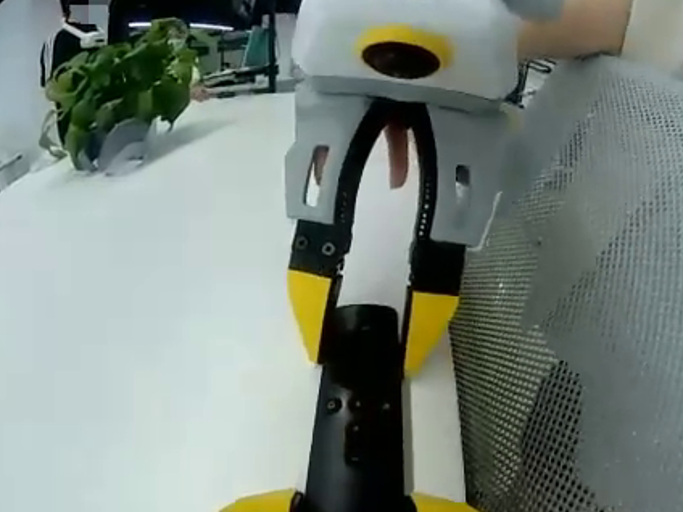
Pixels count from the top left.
(1) Pixel x=458, y=440 vs pixel x=313, y=371: is the first one nearer the camera?
Solution: Yep
(2) Pixel x=237, y=332 vs pixel x=237, y=176: is the first one nearer the camera?
Solution: Yep
(3) Pixel x=142, y=359 vs pixel x=158, y=264: is the first one nearer the camera?
Solution: Yep
(4) What is the Euclidean distance between pixel x=237, y=332 and pixel x=237, y=176 (mm)? Just the number.
Solution: 280
(5) Estimate the camera's range to pixel x=384, y=229. Use mm. Just the number.
Solution: 297
